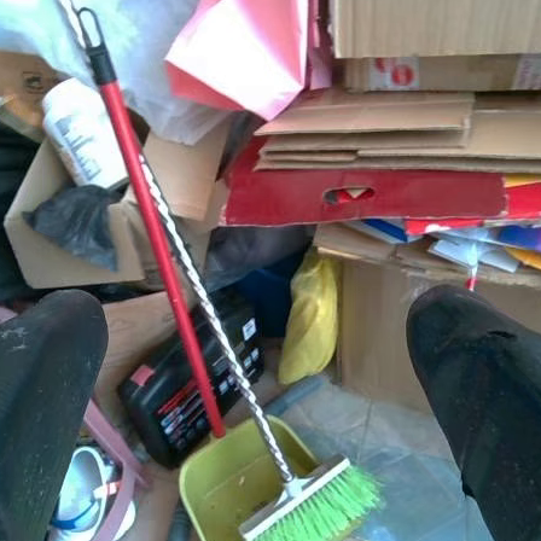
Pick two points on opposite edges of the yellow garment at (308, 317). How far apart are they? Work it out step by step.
True span ≈ 8.8 cm
Endpoints: (290, 315), (336, 322)
Apparent span = √((336 − 290)² + (322 − 315)²) = 47 px
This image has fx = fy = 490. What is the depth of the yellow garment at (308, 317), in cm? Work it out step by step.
Depth = focal length × true span ÷ apparent span = 490 × 8.8 ÷ 47 = 91.7 cm
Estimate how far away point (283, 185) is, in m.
0.582
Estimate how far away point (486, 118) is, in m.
0.539
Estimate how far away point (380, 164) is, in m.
0.534
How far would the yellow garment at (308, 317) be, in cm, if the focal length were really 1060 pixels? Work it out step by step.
Depth = focal length × true span ÷ apparent span = 1060 × 8.8 ÷ 47 = 198.5 cm
